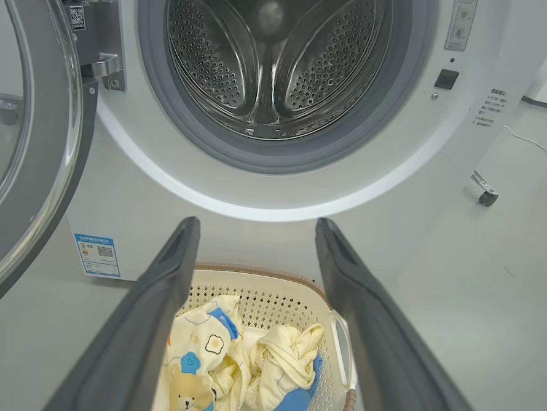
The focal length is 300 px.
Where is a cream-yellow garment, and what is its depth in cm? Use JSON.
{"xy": [284, 350], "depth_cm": 42.2}
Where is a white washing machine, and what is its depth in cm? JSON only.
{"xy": [303, 98], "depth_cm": 41.3}
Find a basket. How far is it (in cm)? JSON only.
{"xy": [282, 301], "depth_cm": 51.4}
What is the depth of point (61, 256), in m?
0.623
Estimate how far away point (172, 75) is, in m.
0.360
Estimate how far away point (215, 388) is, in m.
0.412
